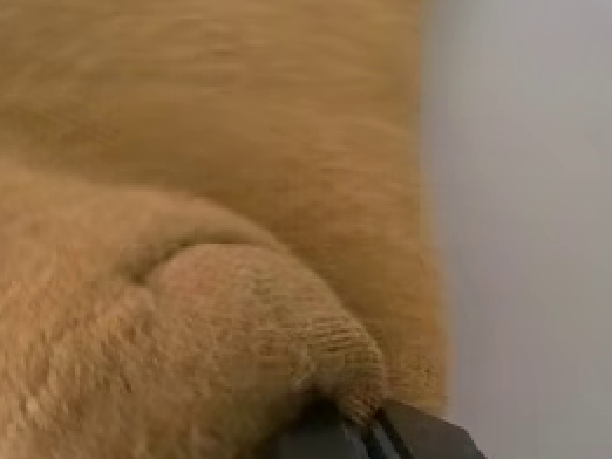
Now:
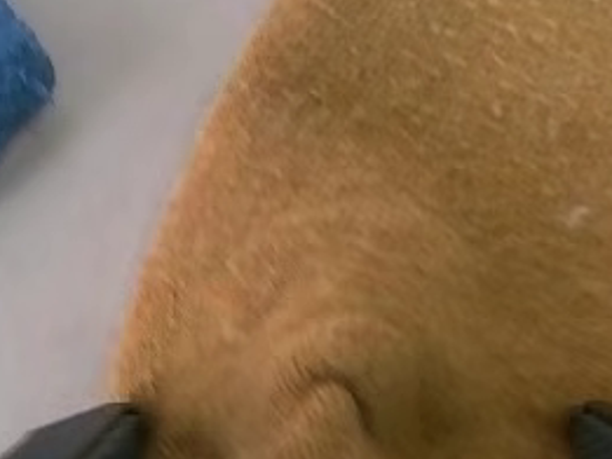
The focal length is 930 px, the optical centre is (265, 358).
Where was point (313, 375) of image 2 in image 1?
moved
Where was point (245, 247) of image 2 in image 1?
moved
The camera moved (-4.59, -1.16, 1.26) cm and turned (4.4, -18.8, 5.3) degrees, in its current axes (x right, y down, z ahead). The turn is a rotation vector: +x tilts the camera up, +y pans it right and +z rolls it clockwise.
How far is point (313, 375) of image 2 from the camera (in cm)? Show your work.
Same point in image 1: it moved, so can't triangulate
Estimated depth ≈ 9.2 cm
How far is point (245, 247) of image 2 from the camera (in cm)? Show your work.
Same point in image 1: it moved, so can't triangulate
Estimated depth ≈ 10.7 cm
